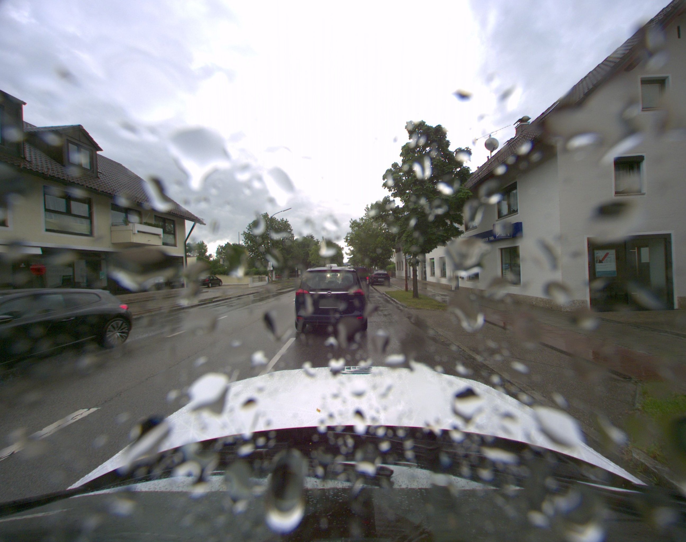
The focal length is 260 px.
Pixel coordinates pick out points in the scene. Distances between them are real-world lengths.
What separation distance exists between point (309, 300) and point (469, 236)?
11825mm

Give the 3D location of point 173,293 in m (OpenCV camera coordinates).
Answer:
(-12.44, 1.72, 18.28)

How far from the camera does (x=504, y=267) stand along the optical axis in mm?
11703

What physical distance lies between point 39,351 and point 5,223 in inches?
473

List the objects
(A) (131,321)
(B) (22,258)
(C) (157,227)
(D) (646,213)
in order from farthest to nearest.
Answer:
(C) (157,227) → (B) (22,258) → (D) (646,213) → (A) (131,321)

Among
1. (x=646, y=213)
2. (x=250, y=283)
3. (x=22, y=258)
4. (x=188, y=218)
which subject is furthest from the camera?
(x=250, y=283)

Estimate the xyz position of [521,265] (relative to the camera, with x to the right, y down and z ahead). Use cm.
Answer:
(680, -17, 1003)

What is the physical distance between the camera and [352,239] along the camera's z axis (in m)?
37.3

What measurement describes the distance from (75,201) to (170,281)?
9.15 metres

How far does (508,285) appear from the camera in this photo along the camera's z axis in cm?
1104

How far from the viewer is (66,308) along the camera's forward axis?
17.0 feet

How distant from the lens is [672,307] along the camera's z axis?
7.92 meters

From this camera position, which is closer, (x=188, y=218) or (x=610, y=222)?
(x=610, y=222)

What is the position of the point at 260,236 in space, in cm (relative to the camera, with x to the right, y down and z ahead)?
(-1356, -505, 3993)

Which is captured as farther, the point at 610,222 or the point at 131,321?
the point at 610,222

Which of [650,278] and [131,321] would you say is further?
[650,278]

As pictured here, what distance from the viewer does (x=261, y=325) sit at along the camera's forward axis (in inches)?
288

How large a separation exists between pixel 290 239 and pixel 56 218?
29.5 m

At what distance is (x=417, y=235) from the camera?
1295 cm

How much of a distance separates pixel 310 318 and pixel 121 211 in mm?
18301

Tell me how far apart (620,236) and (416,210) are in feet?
21.0

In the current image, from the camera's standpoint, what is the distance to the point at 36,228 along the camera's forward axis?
465 inches

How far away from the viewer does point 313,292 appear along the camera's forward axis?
583 centimetres
